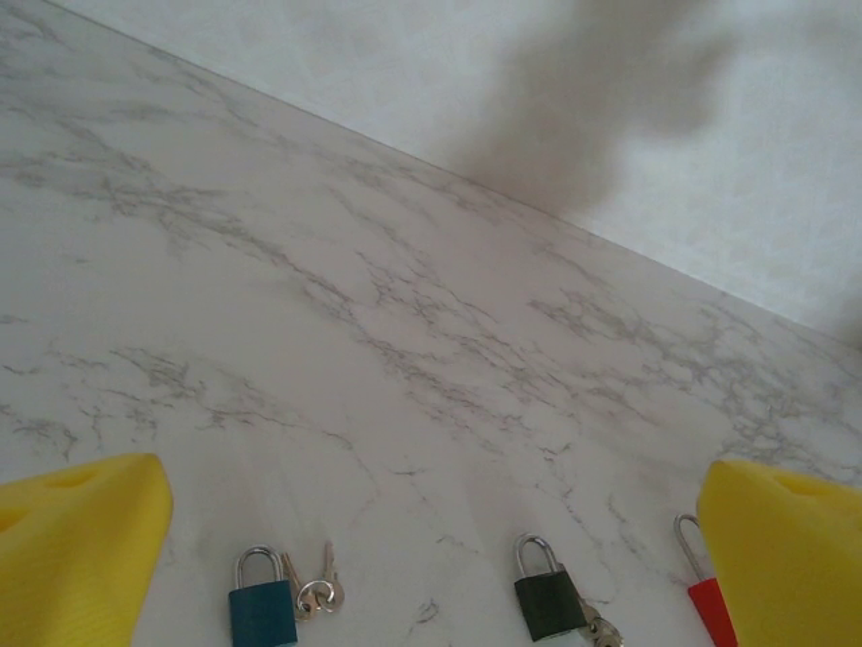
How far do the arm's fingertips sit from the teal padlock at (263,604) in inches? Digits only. 6.3
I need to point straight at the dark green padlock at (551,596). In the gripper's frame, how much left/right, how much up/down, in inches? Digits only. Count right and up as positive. (2.3, -7.1)
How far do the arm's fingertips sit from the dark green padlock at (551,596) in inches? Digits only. 8.4
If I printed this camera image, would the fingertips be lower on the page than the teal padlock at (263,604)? no
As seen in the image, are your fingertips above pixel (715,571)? yes
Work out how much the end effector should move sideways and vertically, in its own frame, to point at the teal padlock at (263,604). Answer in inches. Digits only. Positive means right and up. (-2.7, -5.2)
